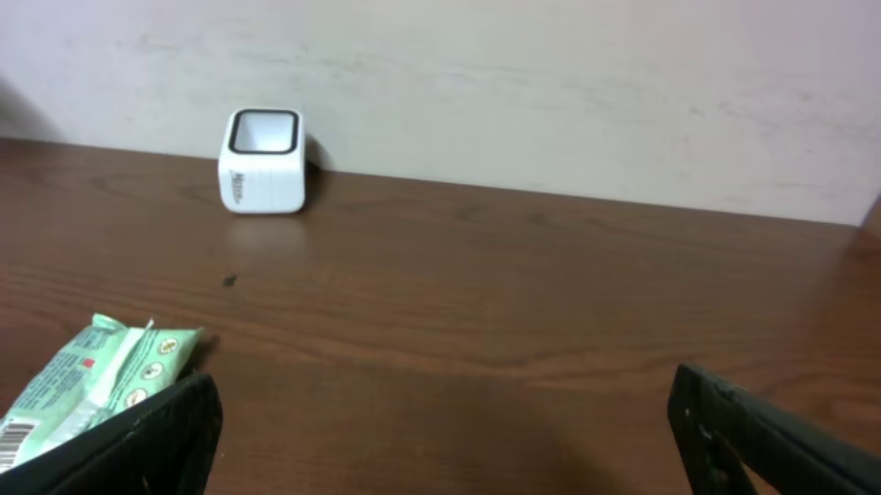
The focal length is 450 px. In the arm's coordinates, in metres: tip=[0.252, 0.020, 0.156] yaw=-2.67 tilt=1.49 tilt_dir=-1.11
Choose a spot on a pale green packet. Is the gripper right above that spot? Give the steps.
Pale green packet: at (120, 362)
Where the gripper would land: below the picture
Gap right in the picture ≈ -0.185 m
Gap up in the picture ≈ 0.133 m
Picture right, in the arm's axes = (cos(yaw), sin(yaw)) = (cos(-2.67), sin(-2.67)) = (-0.891, -0.454)
Picture up, in the arm's axes = (-sin(yaw), cos(yaw)) = (0.454, -0.891)
Move = gap right × picture right + gap up × picture up = -0.185 × (-0.891, -0.454) + 0.133 × (0.454, -0.891) = (0.225, -0.035) m
Goal = tip + move = (0.252, 0.020) + (0.225, -0.035) = (0.477, -0.015) m
Distance to move = √(0.225² + (-0.035)²) = 0.228 m
Lined up (within 0.02 m)? 0.228 ≥ 0.02, so no
